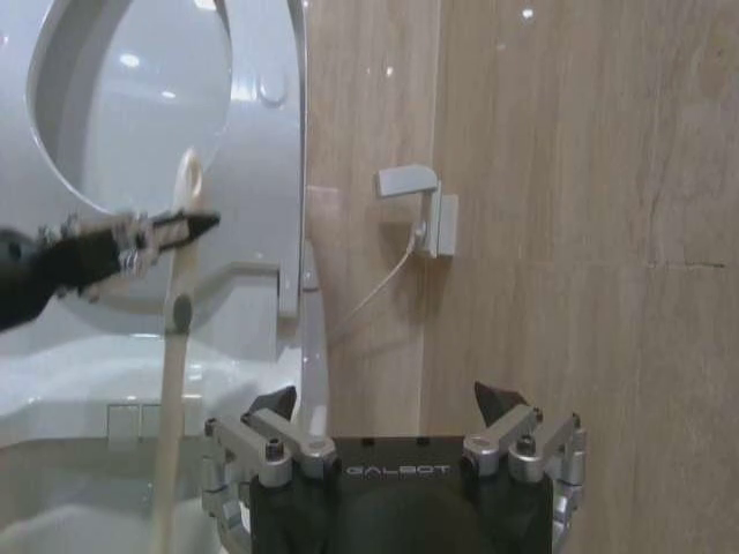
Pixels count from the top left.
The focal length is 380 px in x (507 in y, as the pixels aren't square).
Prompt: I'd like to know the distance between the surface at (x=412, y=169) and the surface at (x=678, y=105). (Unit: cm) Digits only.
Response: 46.4

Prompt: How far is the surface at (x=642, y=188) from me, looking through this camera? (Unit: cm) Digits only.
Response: 33.1

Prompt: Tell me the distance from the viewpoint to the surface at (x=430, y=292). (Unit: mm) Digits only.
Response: 826

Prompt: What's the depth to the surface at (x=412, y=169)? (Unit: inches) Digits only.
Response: 28.8

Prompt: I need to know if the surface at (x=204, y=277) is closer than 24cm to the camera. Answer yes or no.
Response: no

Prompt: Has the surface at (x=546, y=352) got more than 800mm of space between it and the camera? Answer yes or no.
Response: no

